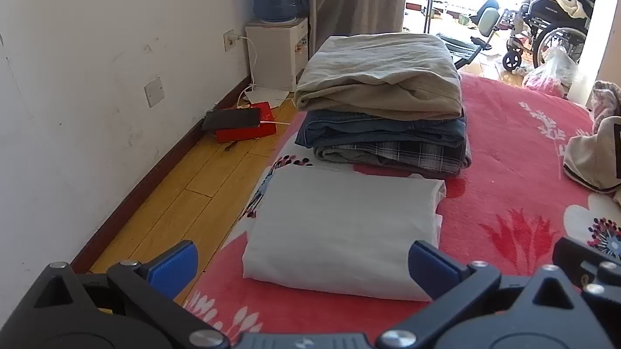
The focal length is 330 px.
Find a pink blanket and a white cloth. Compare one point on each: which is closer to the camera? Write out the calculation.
Pink blanket: pixel (505, 212), depth ≈ 42.5 cm
White cloth: pixel (342, 232), depth ≈ 36.2 cm
Compare the depths: 36.2 < 42.5
Closer: white cloth
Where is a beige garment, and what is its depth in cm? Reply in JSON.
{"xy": [393, 76], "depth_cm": 41.1}
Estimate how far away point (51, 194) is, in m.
0.731
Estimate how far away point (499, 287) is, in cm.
8.0
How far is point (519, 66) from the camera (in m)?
1.881
